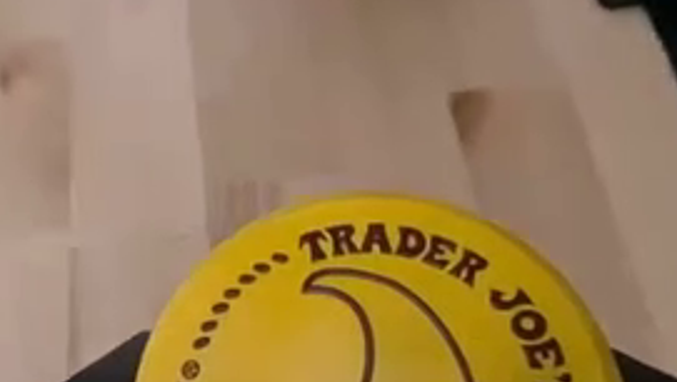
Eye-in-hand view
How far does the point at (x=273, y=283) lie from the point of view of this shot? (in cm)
8.3 cm
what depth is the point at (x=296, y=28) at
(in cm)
32.8 cm
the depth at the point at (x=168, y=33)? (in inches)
12.7 in
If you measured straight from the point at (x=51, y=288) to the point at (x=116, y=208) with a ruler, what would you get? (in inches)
1.4 in
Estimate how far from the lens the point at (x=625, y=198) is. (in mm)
293 mm
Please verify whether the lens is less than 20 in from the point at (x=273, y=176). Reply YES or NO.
YES
